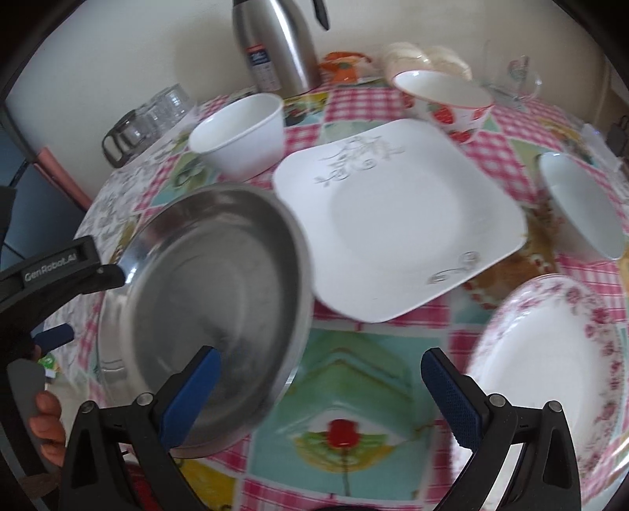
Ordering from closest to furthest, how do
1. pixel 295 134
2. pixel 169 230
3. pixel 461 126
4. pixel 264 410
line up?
pixel 264 410, pixel 461 126, pixel 169 230, pixel 295 134

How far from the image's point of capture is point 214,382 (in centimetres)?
9.3

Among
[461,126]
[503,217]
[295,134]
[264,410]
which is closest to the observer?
[264,410]

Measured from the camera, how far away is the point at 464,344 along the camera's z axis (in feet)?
0.435

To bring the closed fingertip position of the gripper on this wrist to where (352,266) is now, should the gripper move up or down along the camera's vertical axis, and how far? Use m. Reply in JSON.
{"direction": "up", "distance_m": 0.044}

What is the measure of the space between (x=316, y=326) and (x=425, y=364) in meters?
0.081

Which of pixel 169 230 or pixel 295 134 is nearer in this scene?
pixel 169 230

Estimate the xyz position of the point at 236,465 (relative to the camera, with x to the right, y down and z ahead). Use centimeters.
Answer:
(-5.8, 13.3, 12.6)

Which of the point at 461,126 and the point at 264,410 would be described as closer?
the point at 264,410

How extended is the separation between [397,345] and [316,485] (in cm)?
10.7

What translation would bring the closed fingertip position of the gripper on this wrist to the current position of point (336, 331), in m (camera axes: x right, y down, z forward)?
(0.011, -0.001, 0.027)

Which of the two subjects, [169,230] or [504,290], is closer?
[504,290]

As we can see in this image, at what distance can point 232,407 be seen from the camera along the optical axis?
14.4 centimetres

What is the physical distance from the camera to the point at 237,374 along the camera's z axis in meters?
0.156

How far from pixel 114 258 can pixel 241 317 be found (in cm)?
25.6

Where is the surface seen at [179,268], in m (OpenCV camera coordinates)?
(-0.137, -0.009, 0.211)

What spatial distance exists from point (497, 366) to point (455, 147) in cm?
18.1

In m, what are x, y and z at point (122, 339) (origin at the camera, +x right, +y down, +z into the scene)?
(-0.201, 0.063, 0.183)

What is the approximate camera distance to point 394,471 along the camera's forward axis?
0.108 meters

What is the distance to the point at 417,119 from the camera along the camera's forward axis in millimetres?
190

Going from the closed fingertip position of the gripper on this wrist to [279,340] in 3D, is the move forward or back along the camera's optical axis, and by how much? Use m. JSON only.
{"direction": "forward", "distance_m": 0.029}

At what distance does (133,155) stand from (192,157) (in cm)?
29.5

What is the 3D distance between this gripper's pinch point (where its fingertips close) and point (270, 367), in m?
0.046

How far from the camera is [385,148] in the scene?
0.200 m

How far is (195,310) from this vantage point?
18.6 cm

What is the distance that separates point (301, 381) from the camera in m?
0.146

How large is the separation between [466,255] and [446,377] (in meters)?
0.095
